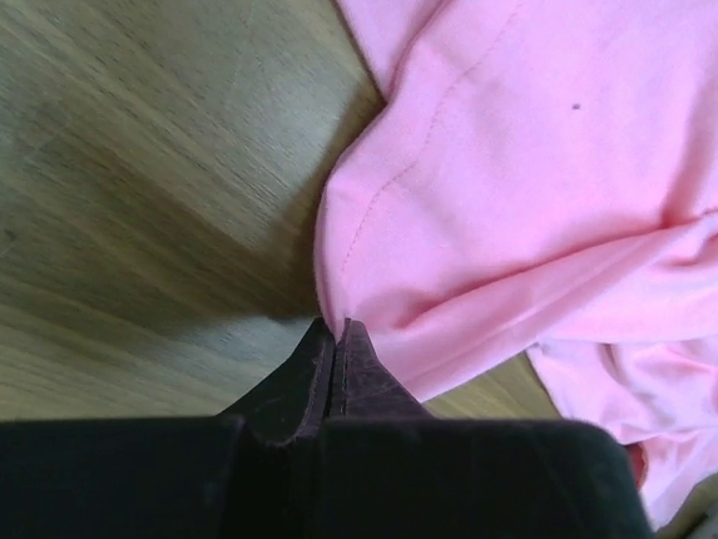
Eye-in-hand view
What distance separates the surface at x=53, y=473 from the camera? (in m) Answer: 0.032 metres
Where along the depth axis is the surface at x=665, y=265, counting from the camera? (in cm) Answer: 19.7 centimetres
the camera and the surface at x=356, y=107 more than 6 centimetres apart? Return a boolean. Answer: True
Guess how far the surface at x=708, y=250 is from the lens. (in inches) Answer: 8.1 inches
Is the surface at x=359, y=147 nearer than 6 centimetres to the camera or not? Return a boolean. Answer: False
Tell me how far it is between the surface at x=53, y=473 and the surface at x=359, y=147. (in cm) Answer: 10.8 centimetres
